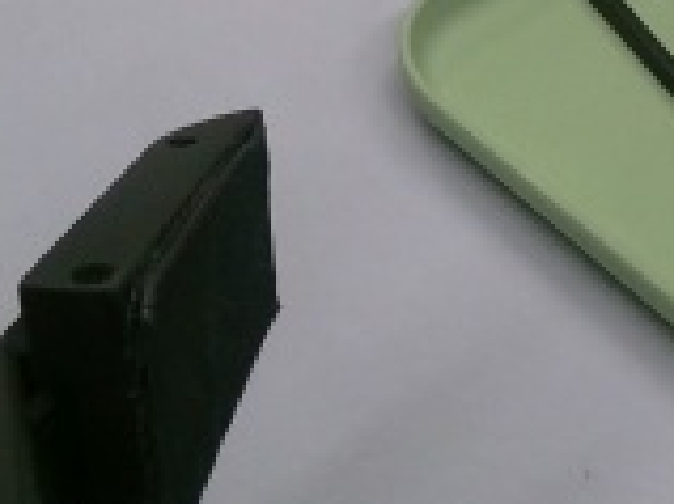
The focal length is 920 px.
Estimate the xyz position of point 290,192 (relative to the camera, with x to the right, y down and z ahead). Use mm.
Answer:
(-10, -15, 225)

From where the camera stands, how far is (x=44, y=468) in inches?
2.83

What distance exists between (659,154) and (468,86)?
5.3 cm

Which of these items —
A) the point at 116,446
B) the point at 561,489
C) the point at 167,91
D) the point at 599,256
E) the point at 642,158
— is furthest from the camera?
the point at 167,91

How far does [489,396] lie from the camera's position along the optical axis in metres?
0.19

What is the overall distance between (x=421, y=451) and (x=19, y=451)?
0.13 m

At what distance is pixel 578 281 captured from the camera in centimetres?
20.8

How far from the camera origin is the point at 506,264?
8.33 inches

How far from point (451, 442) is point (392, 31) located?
12.2cm

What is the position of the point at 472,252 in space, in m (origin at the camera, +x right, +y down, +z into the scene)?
(0.032, 0.000, 0.214)

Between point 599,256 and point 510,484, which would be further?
point 599,256

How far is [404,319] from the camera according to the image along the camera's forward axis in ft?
0.67

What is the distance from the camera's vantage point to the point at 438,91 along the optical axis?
23.7 cm

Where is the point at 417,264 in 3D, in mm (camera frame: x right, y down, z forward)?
(19, 3, 212)

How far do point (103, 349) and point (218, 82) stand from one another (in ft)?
0.59

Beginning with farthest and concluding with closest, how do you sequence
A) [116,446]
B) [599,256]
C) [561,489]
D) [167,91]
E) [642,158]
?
[167,91]
[642,158]
[599,256]
[561,489]
[116,446]

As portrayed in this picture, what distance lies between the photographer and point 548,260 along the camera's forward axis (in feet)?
0.69

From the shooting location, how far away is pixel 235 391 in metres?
0.09

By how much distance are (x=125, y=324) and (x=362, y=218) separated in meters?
0.15

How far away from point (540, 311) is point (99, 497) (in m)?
0.14

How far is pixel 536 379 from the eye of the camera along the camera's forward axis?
19.5 centimetres

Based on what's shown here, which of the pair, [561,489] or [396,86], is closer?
[561,489]

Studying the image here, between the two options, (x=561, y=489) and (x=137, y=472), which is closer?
(x=137, y=472)
